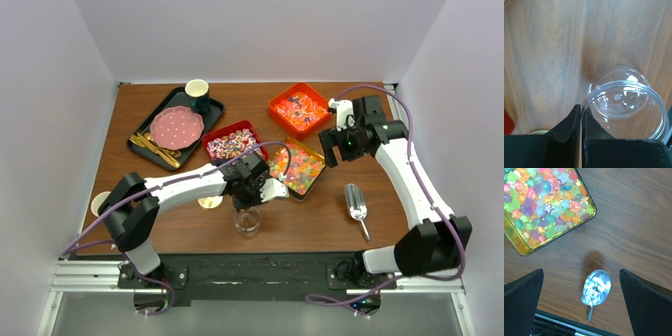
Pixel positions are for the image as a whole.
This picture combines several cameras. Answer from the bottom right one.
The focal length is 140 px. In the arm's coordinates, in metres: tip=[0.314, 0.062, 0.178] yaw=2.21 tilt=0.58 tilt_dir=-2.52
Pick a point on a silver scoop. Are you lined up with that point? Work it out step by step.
Silver scoop: at (596, 288)
Where the gripper would land: (580, 240)
Gap right in the picture ≈ 0.032 m
Gap up in the picture ≈ -0.094 m
Picture right, in the arm's axes = (cos(yaw), sin(yaw)) = (cos(2.21), sin(2.21)) = (-0.597, 0.803)
Picture up, in the arm's axes = (-sin(yaw), cos(yaw)) = (-0.803, -0.597)
Move = gap right × picture right + gap up × picture up = 0.032 × (-0.597, 0.803) + (-0.094) × (-0.803, -0.597) = (0.056, 0.082) m
New position = tip + move = (0.314, 0.062) + (0.056, 0.082) = (0.370, 0.144) m
Distance to move = √(0.056² + 0.082²) = 0.099 m
Lined up (within 0.02 m)? 0.099 ≥ 0.02, so no
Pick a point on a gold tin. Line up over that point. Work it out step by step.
Gold tin: at (537, 203)
Where the gripper would land: (580, 240)
Gap right in the picture ≈ -0.087 m
Gap up in the picture ≈ 0.078 m
Picture right, in the arm's axes = (cos(yaw), sin(yaw)) = (cos(2.21), sin(2.21)) = (-0.597, 0.803)
Picture up, in the arm's axes = (-sin(yaw), cos(yaw)) = (-0.803, -0.597)
Move = gap right × picture right + gap up × picture up = -0.087 × (-0.597, 0.803) + 0.078 × (-0.803, -0.597) = (-0.011, -0.116) m
New position = tip + move = (0.314, 0.062) + (-0.011, -0.116) = (0.303, -0.054) m
Distance to move = √((-0.011)² + (-0.116)²) = 0.117 m
Lined up before the move (within 0.02 m)? 0.117 ≥ 0.02, so no
